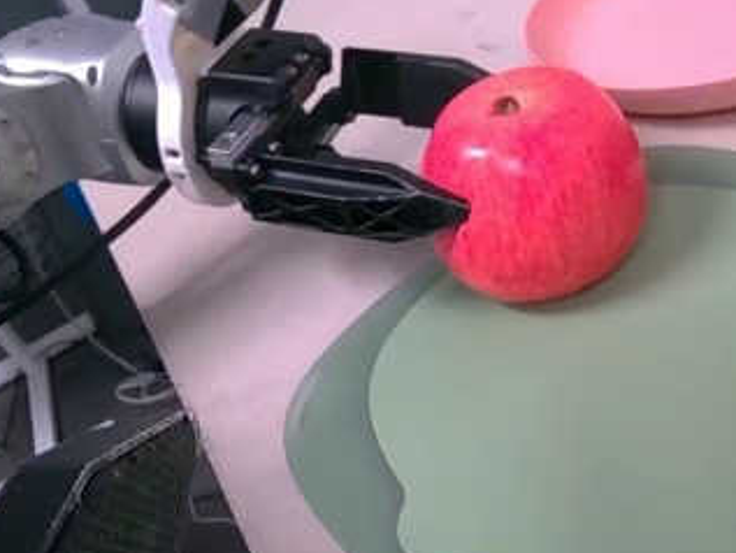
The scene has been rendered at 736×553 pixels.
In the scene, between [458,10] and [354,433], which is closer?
[354,433]

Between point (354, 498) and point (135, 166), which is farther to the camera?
point (135, 166)

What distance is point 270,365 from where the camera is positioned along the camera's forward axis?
0.364 meters

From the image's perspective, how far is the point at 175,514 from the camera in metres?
0.094

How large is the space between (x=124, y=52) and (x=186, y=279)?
0.396ft

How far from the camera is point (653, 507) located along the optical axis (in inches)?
9.33

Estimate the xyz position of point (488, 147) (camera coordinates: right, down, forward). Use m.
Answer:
(0.038, -0.039, 0.286)

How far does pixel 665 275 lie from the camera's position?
0.991ft

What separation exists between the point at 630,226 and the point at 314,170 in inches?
4.23

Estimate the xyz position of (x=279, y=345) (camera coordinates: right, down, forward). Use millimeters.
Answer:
(-35, 28, 373)

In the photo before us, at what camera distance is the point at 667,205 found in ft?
1.080

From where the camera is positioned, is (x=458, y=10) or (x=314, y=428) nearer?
(x=314, y=428)

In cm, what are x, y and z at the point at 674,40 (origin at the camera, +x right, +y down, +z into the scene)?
(14.0, -10.7, 42.0)

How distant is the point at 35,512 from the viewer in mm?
70

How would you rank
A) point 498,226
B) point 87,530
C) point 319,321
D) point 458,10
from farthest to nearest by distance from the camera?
point 458,10, point 319,321, point 498,226, point 87,530

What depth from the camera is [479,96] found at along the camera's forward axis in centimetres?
30.7

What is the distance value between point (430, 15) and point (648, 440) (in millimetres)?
374

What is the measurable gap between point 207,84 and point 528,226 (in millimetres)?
133

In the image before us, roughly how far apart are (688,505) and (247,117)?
200 mm

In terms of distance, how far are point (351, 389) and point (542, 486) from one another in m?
0.093

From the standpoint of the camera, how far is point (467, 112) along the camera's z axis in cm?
30.2

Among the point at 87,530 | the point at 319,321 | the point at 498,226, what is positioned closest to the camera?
the point at 87,530

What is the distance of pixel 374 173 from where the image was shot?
30.5 cm
